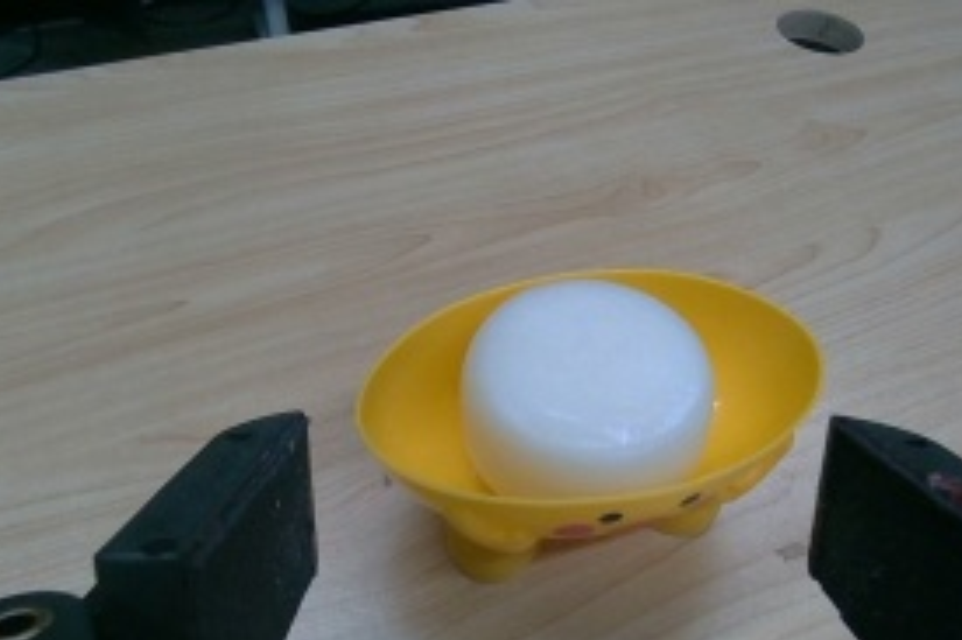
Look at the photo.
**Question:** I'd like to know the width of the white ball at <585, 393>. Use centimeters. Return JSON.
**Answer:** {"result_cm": 6.3}

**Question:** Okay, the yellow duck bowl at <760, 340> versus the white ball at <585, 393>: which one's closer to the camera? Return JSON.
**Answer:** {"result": "white ball"}

